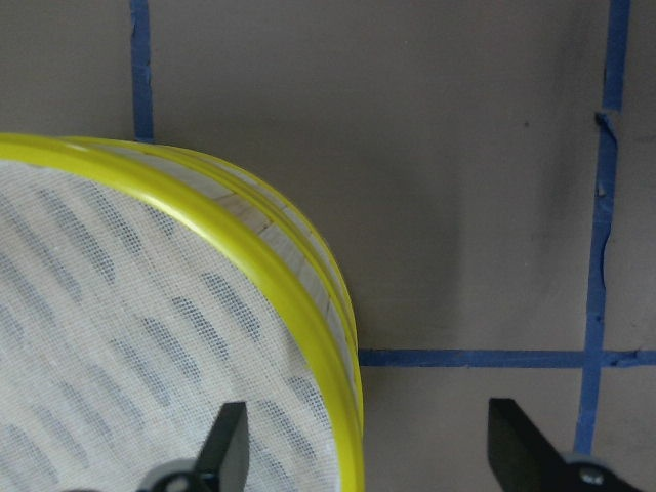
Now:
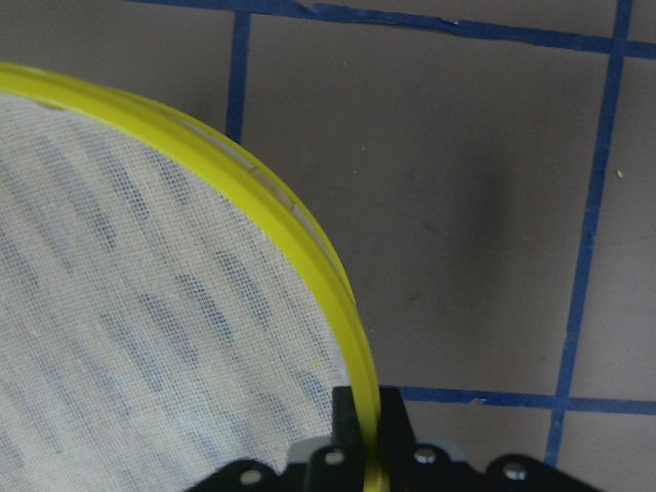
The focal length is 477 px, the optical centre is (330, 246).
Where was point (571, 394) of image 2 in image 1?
out of view
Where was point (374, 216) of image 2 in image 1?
out of view
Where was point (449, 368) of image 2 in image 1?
out of view
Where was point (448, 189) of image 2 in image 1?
out of view
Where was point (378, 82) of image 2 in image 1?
out of view
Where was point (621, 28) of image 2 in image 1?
out of view
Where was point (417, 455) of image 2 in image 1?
on the gripper
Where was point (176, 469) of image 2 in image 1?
out of view
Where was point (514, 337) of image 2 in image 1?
out of view
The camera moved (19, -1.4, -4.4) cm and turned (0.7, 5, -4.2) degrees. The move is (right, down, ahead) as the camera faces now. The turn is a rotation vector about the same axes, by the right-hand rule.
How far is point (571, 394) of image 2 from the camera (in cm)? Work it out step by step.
In image 1: out of view, so can't triangulate
Estimated depth ≈ 33.0 cm
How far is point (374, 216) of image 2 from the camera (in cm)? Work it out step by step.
In image 1: out of view, so can't triangulate
Estimated depth ≈ 30.6 cm
